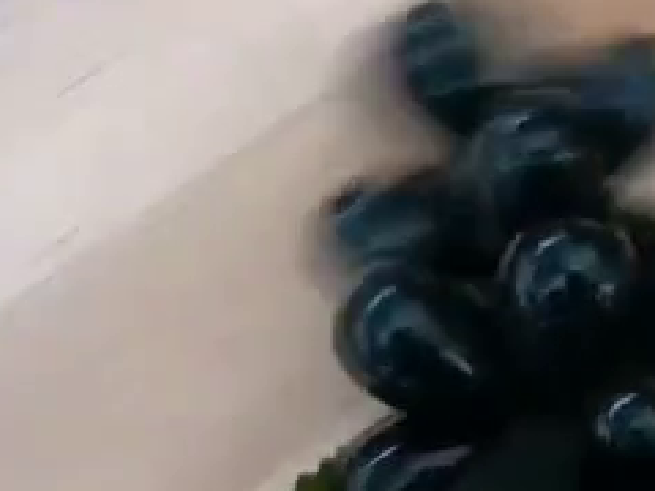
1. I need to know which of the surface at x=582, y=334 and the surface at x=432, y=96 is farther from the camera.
the surface at x=432, y=96
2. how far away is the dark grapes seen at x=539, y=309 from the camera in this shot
8.8 cm
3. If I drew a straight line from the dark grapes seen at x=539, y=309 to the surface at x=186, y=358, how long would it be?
4.8 cm
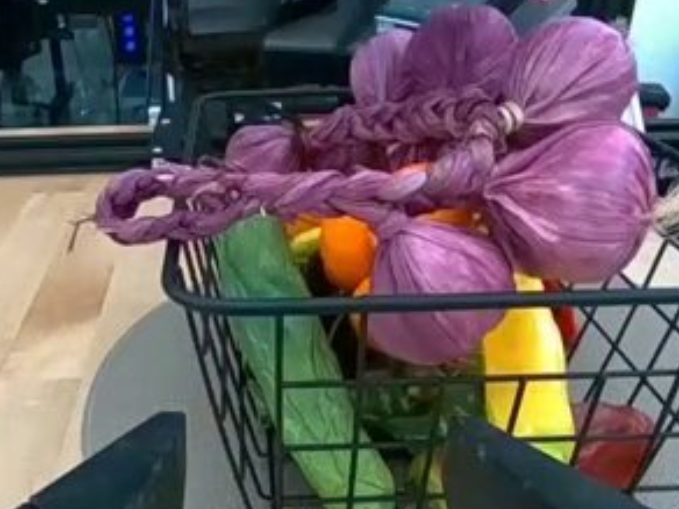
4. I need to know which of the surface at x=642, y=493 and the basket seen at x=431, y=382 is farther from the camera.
the surface at x=642, y=493
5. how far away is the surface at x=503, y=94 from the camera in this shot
23.9 cm
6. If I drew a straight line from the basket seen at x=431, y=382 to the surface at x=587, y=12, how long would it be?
57.9 cm
